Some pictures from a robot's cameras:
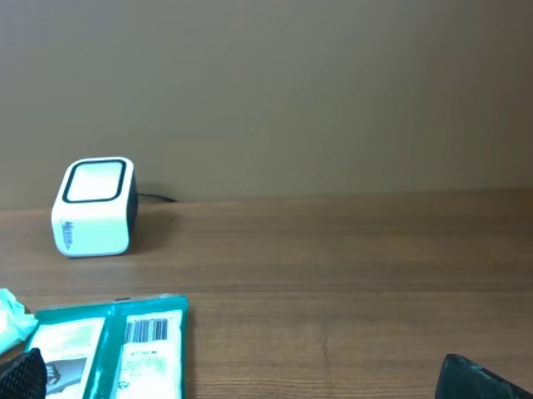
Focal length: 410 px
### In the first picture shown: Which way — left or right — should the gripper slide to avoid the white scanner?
right

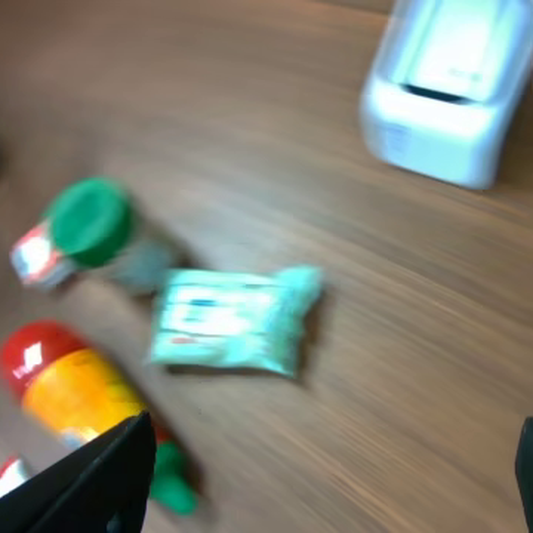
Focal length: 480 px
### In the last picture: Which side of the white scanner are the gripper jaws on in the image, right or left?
left

